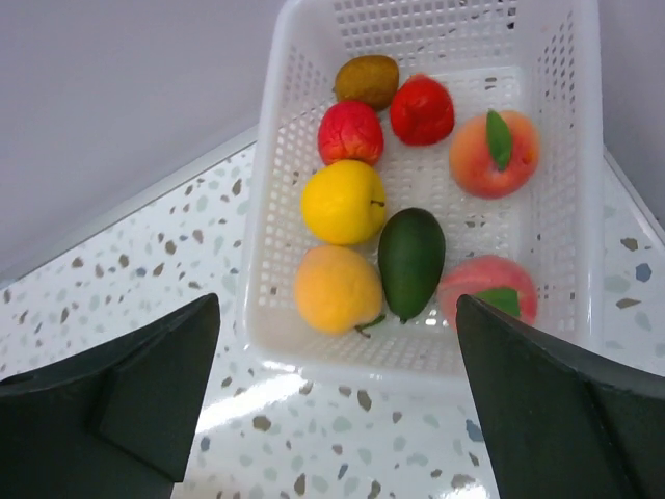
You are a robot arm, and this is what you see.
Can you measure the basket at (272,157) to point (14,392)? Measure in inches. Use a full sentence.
The distance separating the basket at (272,157) and point (14,392) is roughly 12.4 inches.

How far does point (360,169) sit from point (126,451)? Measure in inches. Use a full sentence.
In the real scene, point (126,451) and point (360,169) are separated by 12.0 inches, point to point.

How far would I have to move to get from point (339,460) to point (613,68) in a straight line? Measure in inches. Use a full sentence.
Going straight from point (339,460) to point (613,68) covers 16.9 inches.

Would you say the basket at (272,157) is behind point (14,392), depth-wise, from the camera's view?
Yes

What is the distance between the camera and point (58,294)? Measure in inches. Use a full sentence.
From the lens, point (58,294) is about 21.0 inches away.

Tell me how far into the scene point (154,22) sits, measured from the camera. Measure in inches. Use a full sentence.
In camera coordinates, point (154,22) has a depth of 13.7 inches.

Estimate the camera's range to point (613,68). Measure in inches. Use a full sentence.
Looking through the camera, point (613,68) is about 13.6 inches away.

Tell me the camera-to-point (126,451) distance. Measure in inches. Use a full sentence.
Relative to the camera, point (126,451) sits at a depth of 3.3 inches.

